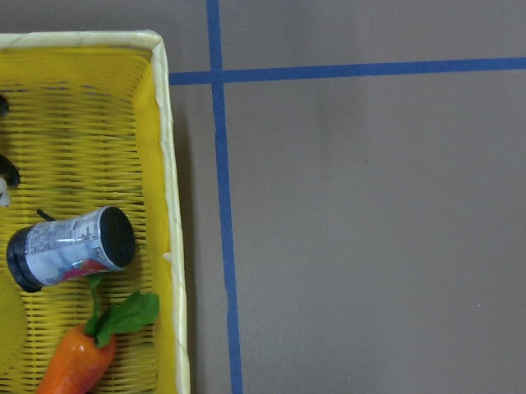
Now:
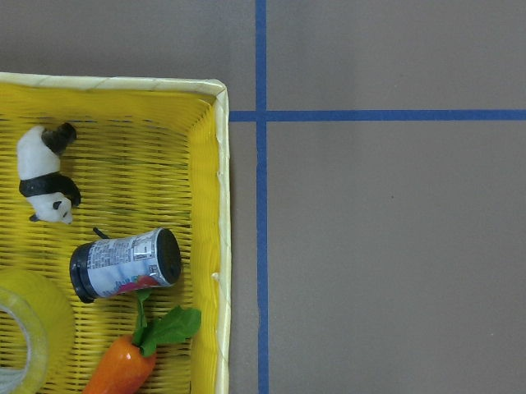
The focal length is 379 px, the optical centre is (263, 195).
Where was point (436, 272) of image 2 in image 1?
[418, 241]
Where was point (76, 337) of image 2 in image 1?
[28, 329]
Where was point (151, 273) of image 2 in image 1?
[96, 257]
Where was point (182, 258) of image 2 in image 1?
[137, 239]
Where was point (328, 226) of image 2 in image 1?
[297, 197]
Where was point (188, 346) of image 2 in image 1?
[151, 333]
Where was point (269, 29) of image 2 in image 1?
out of view
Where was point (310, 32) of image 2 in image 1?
out of view
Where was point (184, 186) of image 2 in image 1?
[133, 159]
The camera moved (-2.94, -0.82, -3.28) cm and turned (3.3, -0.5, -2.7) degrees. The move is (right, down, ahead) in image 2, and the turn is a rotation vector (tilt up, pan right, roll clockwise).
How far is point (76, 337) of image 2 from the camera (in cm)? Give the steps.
In image 1: (28, 329)
Lens distortion: small
Corrected for the turn = (28, 329) rotated by (-3.3, 0.5, 2.7) degrees = (21, 342)
Parallax in x = 21 − 76 = -55 px
Pixels from centre = 21 − 263 = -242 px
Depth = (focal length × move right − pixels from centre × move ahead) ÷ parallax = (379 × (-2.94) − (-242) × (-3.28)) ÷ (-55) = (-1114.26 − 793.76) ÷ (-55) = -1908.02 ÷ (-55) = 34.7 cm
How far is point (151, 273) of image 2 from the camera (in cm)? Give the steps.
In image 1: (96, 257)
Lens distortion: small
Corrected for the turn = (96, 257) rotated by (-3.3, 0.5, 2.7) degrees = (95, 271)
Parallax in x = 95 − 151 = -56 px
Pixels from centre = 95 − 263 = -168 px
Depth = (focal length × move right − pixels from centre × move ahead) ÷ parallax = (379 × (-2.94) − (-168) × (-3.28)) ÷ (-56) = (-1114.26 − 551.04) ÷ (-56) = -1665.3 ÷ (-56) = 29.7 cm
